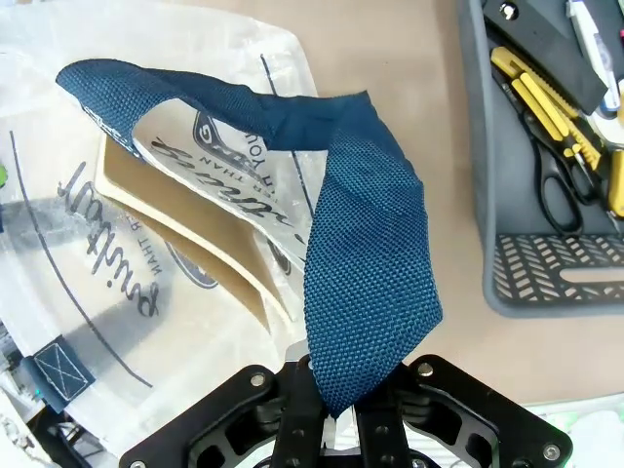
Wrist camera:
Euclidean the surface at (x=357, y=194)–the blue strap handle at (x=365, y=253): 23 mm
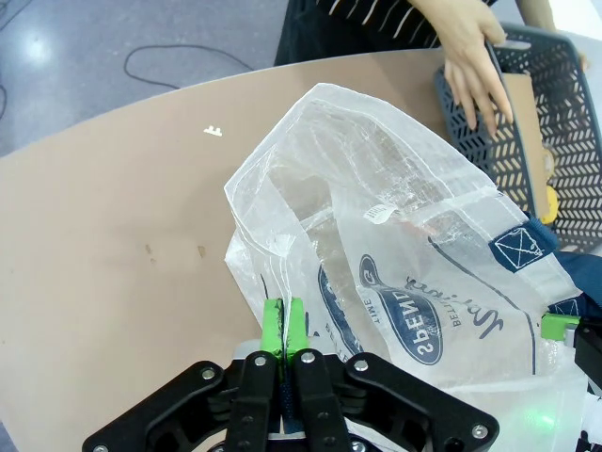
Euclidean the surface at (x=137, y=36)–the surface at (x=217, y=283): 1379 mm
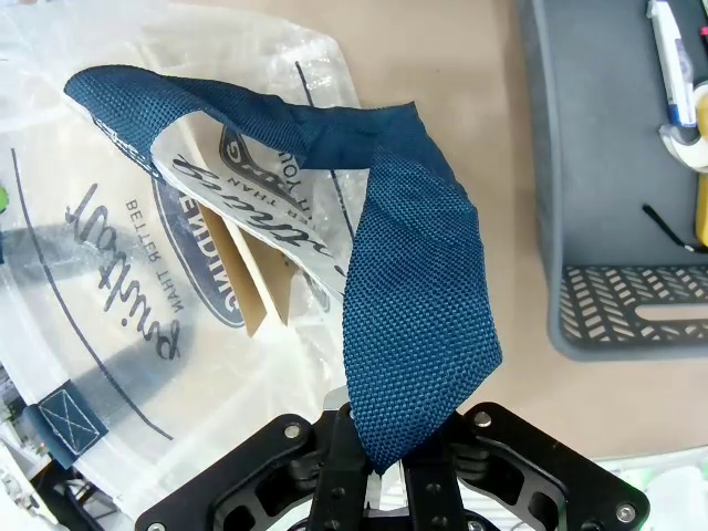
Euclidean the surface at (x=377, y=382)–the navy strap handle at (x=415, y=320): 20 mm
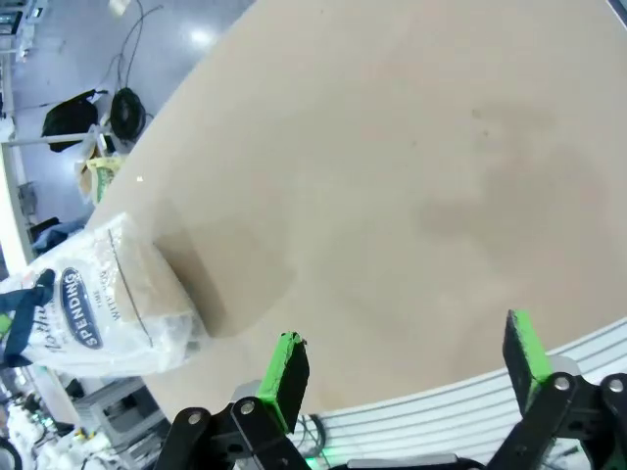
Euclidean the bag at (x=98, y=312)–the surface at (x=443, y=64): 572 mm
